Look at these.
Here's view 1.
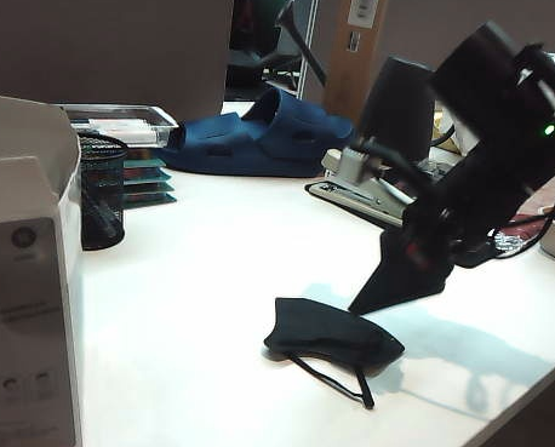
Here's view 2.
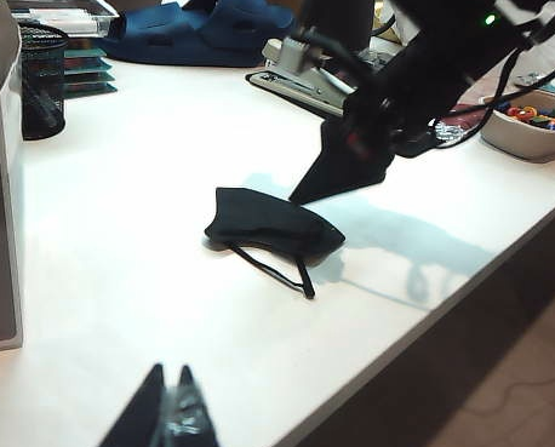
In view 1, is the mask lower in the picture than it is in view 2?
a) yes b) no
a)

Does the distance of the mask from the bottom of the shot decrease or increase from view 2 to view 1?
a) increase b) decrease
b)

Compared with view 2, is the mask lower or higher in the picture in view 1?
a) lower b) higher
a)

